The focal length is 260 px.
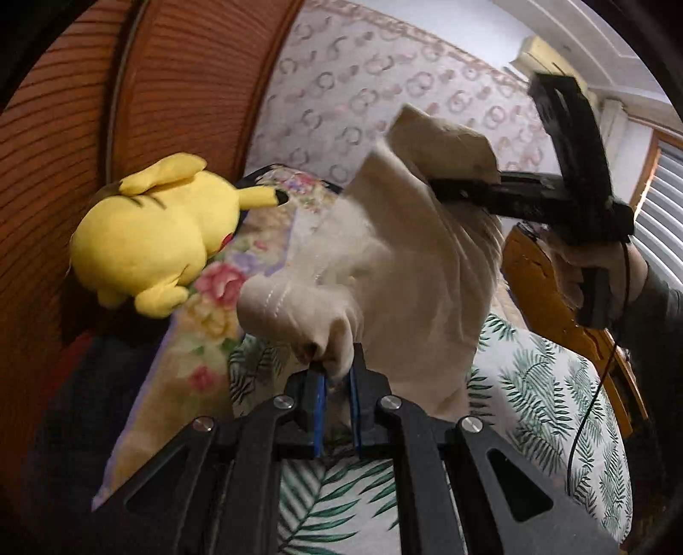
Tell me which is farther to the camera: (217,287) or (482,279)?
(217,287)

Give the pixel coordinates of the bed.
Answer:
[555, 384]

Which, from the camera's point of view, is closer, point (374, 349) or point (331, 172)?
point (374, 349)

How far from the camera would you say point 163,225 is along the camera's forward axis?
0.331 metres

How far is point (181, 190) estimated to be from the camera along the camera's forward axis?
41.2 centimetres

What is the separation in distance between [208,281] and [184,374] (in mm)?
193

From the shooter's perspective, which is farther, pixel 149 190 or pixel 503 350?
pixel 149 190

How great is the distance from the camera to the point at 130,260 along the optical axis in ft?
0.879

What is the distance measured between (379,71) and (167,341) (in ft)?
6.532

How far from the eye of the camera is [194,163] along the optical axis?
0.422 metres

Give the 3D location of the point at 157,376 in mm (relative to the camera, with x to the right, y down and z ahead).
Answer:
(-278, 141, 312)

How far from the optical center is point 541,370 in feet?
0.914

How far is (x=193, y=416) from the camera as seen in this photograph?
0.997ft

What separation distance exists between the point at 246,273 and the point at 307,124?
1.611m

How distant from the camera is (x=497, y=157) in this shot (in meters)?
1.636

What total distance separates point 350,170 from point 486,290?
1890 mm

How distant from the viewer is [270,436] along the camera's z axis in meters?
0.062

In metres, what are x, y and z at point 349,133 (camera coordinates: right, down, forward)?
(0.075, -1.098, 1.698)
